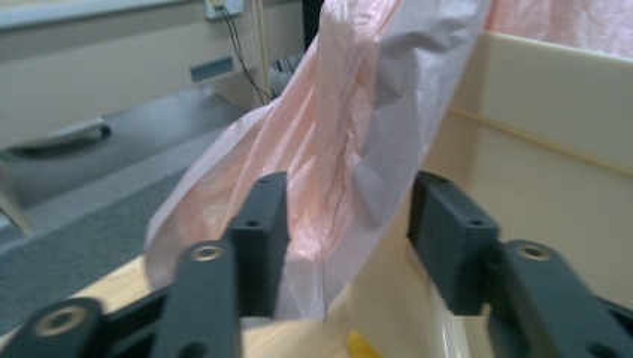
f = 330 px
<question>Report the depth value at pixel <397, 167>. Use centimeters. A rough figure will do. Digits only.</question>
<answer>10</answer>
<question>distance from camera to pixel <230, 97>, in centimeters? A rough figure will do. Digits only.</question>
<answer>200</answer>
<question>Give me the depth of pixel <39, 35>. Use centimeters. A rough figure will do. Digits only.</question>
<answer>100</answer>
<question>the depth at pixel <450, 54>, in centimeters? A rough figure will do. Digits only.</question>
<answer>9</answer>
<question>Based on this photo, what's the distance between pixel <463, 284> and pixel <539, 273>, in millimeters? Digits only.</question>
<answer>19</answer>
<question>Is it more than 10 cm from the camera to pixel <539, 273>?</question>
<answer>nope</answer>
